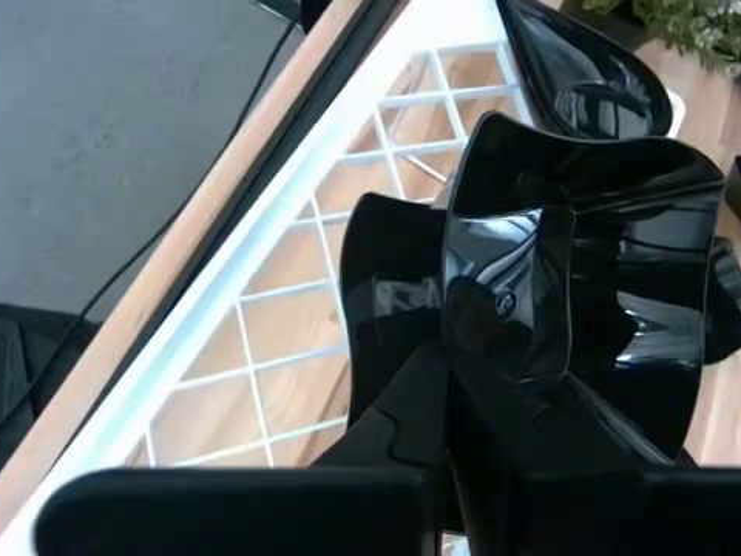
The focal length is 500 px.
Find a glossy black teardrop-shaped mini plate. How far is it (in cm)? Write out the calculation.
Location: (598, 91)
Endpoints: (512, 47), (667, 131)
Span in the image = sqrt((667 - 512)^2 + (131 - 47)^2) = 176 px
True span: about 7.5 cm
Depth = focal length * true span / span in the image = 500 * 7.5 / 176 = 21.3 cm
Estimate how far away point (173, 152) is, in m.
1.196
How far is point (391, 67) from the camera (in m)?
0.211
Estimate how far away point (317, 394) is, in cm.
31.4
